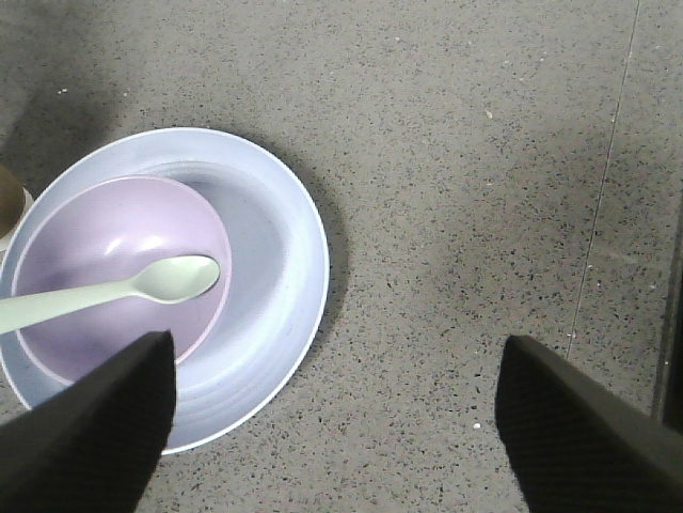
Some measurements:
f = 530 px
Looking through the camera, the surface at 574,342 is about 35 cm away.
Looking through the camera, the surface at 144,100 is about 45 cm away.
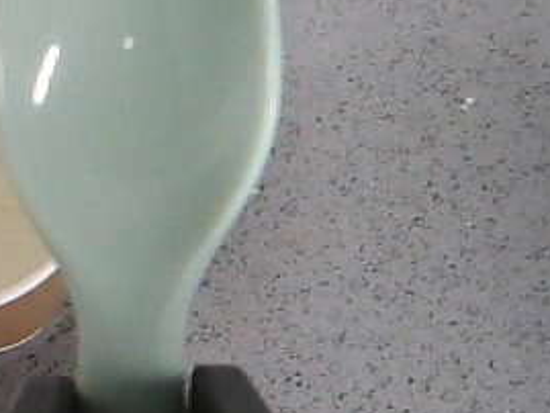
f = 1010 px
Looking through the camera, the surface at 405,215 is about 43 cm away.
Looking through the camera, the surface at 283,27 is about 44 cm away.
